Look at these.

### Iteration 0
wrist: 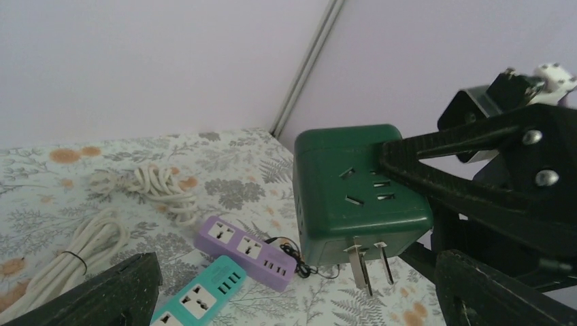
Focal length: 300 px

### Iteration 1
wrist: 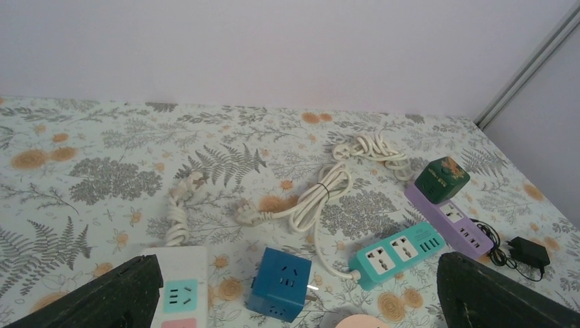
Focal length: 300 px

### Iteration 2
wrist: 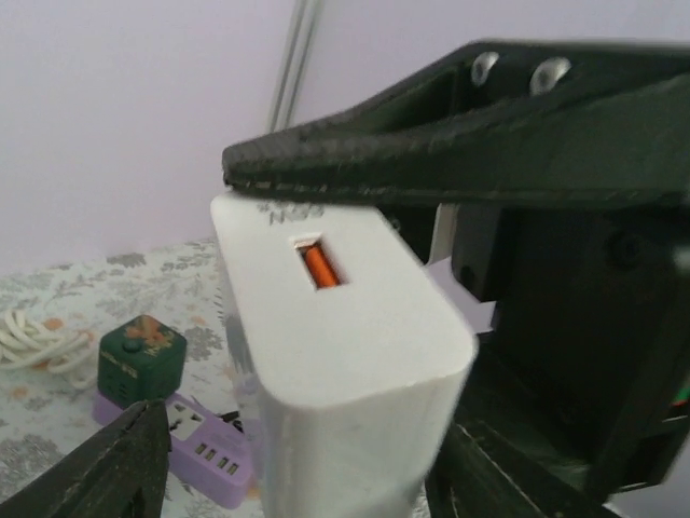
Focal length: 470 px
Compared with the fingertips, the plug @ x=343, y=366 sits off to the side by 0.006 metres to the right.
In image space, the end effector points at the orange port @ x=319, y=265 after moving up.
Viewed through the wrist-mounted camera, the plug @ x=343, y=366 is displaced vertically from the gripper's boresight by 0.035 metres up.
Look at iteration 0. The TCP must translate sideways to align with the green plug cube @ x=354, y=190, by 0.027 metres to the right.
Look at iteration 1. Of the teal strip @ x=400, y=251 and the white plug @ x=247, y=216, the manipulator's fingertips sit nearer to the white plug.
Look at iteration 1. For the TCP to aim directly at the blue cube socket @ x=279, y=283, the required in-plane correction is 0.017 metres to the left and 0.190 metres down.
